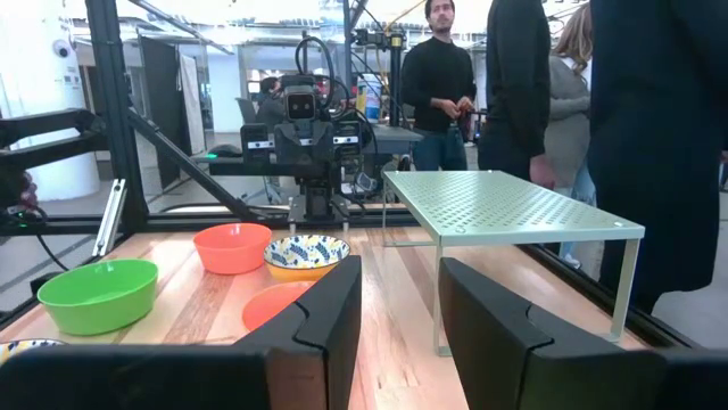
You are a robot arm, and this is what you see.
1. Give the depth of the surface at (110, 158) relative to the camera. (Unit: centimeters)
About 67.3 centimetres.
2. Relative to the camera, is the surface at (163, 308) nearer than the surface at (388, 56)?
Yep.
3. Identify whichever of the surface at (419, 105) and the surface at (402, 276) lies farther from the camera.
The surface at (419, 105).
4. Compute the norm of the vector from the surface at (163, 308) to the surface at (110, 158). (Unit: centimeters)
About 37.0 centimetres.
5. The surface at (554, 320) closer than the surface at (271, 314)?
Yep.
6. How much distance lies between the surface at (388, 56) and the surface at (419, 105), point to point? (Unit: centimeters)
About 32.4 centimetres.
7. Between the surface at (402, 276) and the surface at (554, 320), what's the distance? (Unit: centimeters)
About 50.1 centimetres.
